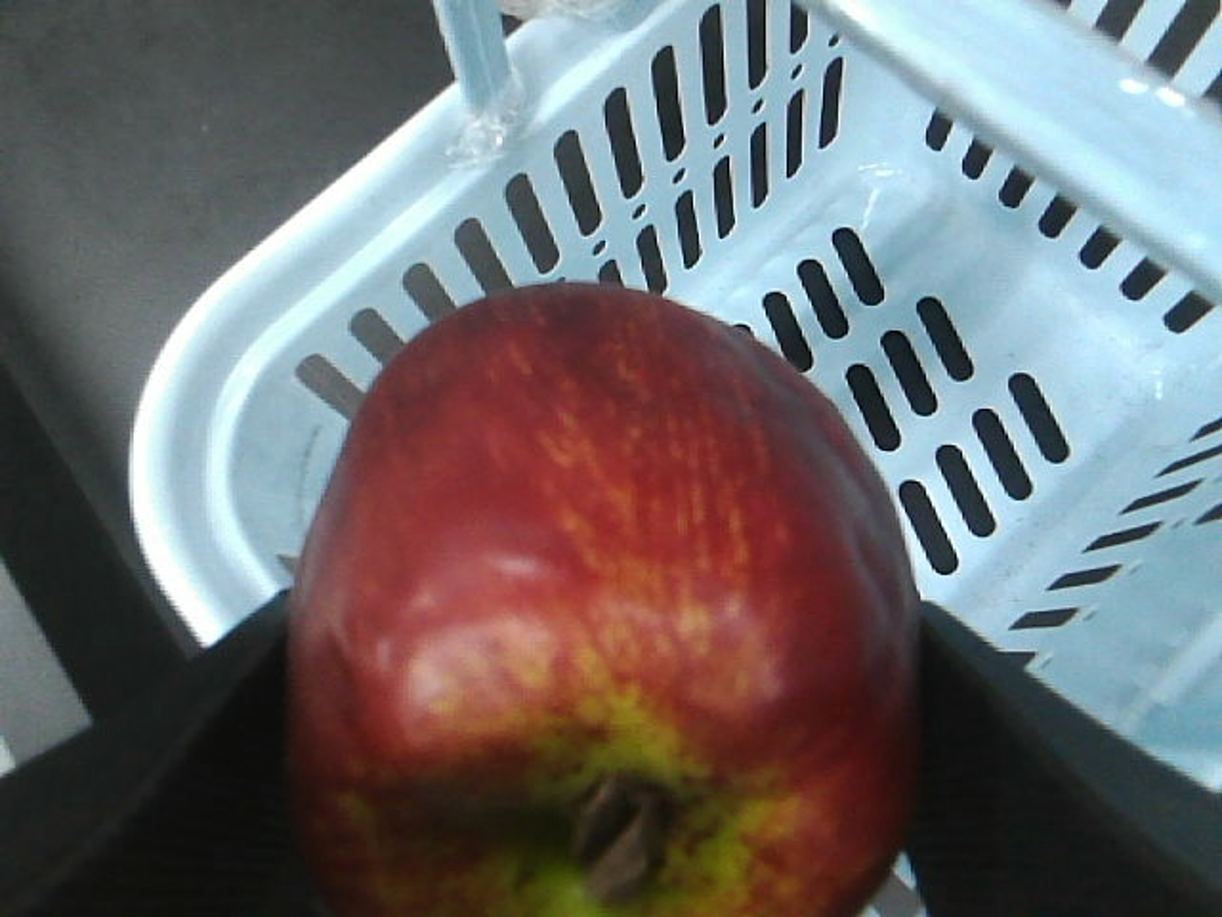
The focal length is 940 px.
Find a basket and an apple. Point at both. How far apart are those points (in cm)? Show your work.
Basket: at (986, 272), depth ~ 33.6 cm
Apple: at (604, 612), depth ~ 8.0 cm
Offset in the image plane ~ 15.0 cm
Depth offset = 33.6 - 8.0 = 25.6 cm
Distance = sqrt(offset in the image plane**2 + depth offset**2) = sqrt(15.0**2 + 25.6**2) = 29.7 cm
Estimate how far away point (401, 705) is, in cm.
8.1
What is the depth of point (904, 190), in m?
0.347
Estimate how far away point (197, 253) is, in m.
0.387
